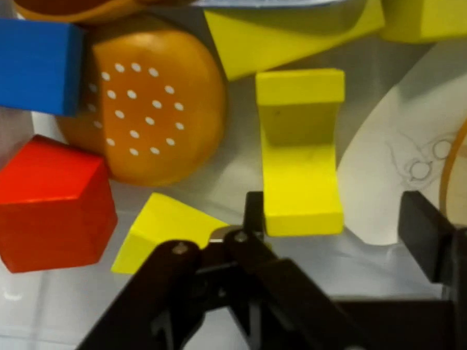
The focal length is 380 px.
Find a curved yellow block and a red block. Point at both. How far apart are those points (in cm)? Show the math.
Curved yellow block: at (440, 8), depth: about 12.8 cm
Red block: at (42, 207), depth: about 13.5 cm
Difference in the image plane: about 15.3 cm
Depth difference = 13.5 - 12.8 = 0.7 cm
Distance = sqrt(difference in the image plane^2 + depth difference^2) = sqrt(15.3^2 + 0.7^2) = 15.3 cm
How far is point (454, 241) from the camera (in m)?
0.119
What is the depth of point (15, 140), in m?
0.155
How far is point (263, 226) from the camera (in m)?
0.135
